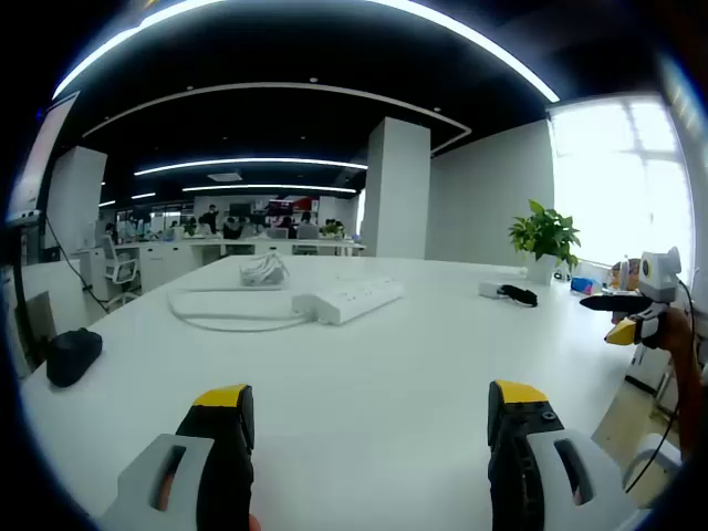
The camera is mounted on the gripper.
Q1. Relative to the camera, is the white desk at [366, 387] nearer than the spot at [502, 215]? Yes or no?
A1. yes

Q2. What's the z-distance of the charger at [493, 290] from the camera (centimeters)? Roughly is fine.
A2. 49 centimeters

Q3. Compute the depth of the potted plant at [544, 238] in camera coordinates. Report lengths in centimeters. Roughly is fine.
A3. 76 centimeters

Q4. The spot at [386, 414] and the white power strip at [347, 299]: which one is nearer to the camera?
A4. the spot at [386, 414]

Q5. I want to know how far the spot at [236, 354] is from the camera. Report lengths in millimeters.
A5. 188 millimeters

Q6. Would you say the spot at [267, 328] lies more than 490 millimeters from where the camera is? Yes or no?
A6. no

